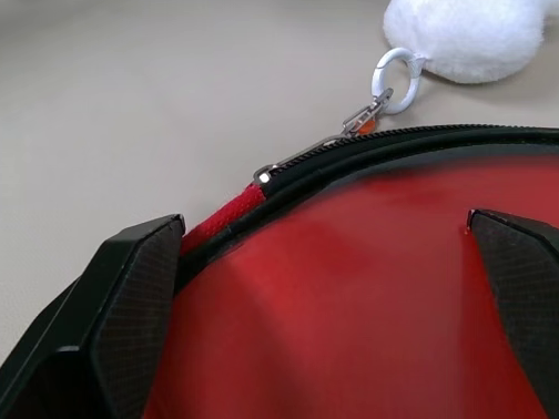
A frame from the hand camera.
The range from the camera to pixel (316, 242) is 4.0 inches.
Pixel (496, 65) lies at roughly 5.4 inches from the camera.
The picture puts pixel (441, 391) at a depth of 3.4 inches.
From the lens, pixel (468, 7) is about 5.1 inches away.
